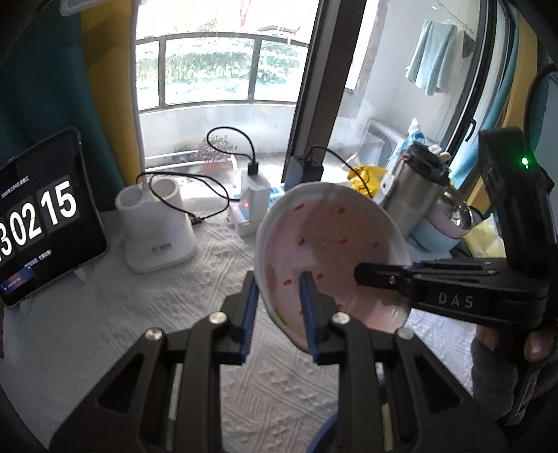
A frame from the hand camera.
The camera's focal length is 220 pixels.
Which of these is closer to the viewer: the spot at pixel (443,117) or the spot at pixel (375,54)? the spot at pixel (443,117)
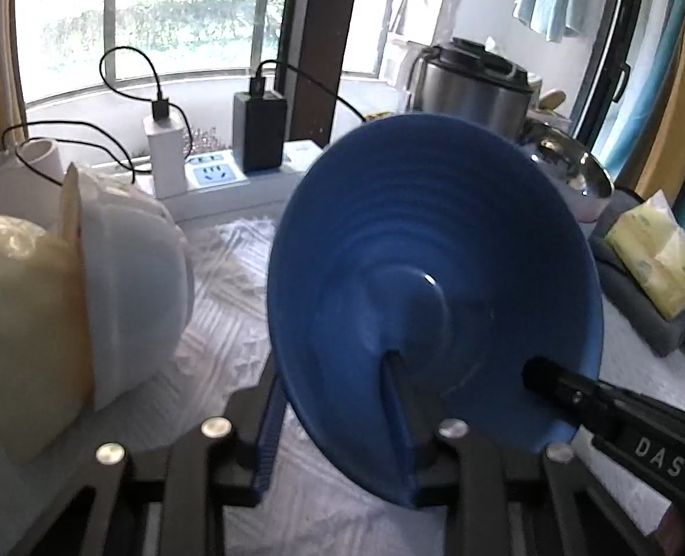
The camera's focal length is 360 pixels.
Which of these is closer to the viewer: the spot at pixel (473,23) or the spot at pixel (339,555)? the spot at pixel (339,555)
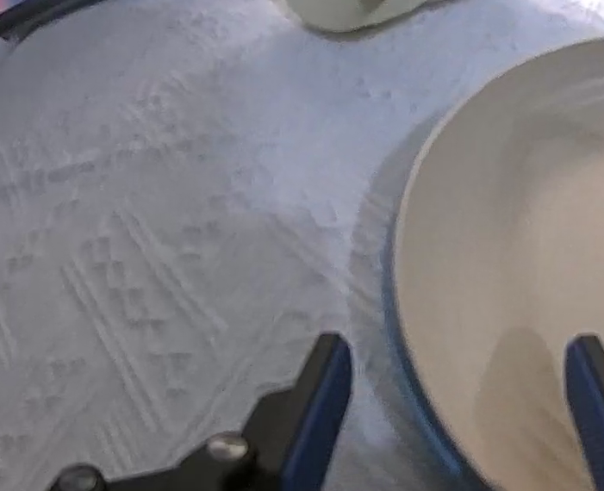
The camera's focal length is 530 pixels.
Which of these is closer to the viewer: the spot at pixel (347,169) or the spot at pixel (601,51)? the spot at pixel (601,51)
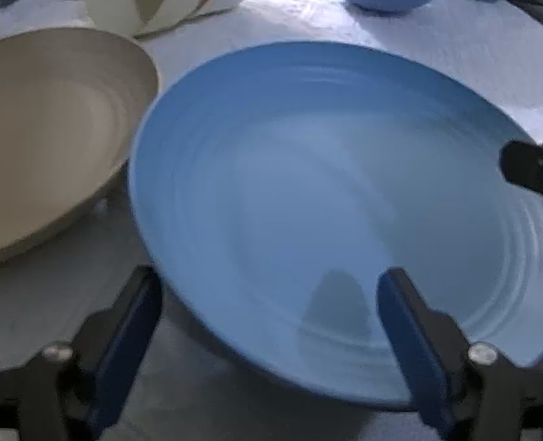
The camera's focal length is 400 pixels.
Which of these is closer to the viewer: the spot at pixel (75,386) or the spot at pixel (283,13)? the spot at pixel (75,386)
